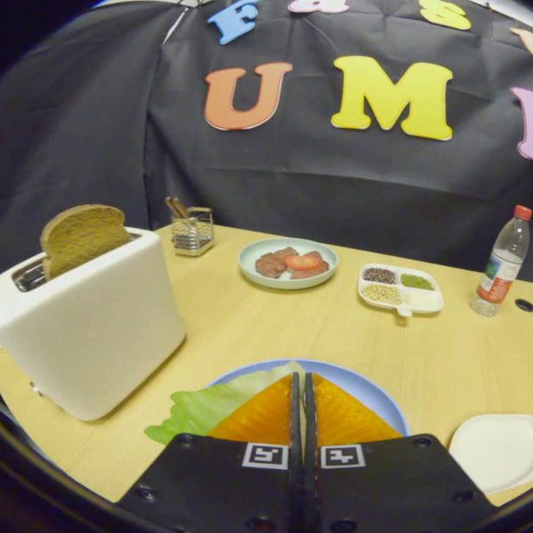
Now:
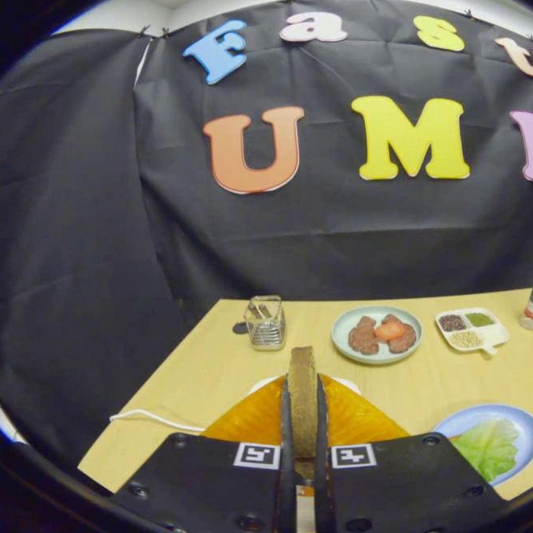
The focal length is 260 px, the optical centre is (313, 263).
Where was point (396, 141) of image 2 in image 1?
[373, 95]
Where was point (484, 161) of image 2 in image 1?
[471, 128]
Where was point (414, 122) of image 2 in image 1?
[395, 81]
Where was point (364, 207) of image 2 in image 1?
[331, 152]
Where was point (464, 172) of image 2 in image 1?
[445, 134]
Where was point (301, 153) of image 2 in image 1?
[280, 99]
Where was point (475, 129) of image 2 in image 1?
[465, 97]
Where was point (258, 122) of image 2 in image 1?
[251, 74]
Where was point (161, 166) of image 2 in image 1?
[165, 104]
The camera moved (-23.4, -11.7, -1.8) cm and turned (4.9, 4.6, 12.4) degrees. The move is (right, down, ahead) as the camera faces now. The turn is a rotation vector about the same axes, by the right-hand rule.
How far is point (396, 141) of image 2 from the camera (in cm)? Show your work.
Same point in image 1: (373, 95)
Lens distortion: too large to triangulate
Depth ≈ 65.5 cm
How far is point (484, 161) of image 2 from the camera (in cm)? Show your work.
Same point in image 1: (471, 128)
Lens distortion: too large to triangulate
Depth ≈ 63.0 cm
